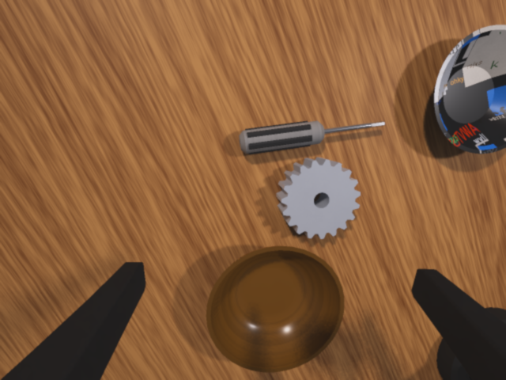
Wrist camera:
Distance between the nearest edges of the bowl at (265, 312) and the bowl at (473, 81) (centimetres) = 12.1 centimetres
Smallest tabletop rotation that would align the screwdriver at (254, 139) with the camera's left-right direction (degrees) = 7 deg
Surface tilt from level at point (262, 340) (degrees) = 48 deg
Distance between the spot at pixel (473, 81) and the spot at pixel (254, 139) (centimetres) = 17.1 centimetres
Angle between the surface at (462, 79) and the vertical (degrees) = 90 deg
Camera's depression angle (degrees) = 77 deg
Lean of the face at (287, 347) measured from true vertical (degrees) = 33 deg
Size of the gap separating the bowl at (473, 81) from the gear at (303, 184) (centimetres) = 6.7 centimetres
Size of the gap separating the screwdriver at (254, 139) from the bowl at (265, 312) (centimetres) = 6.4 centimetres
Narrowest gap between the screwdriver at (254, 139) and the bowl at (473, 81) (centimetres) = 3.2 centimetres
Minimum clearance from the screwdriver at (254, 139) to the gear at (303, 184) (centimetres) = 0.9 centimetres
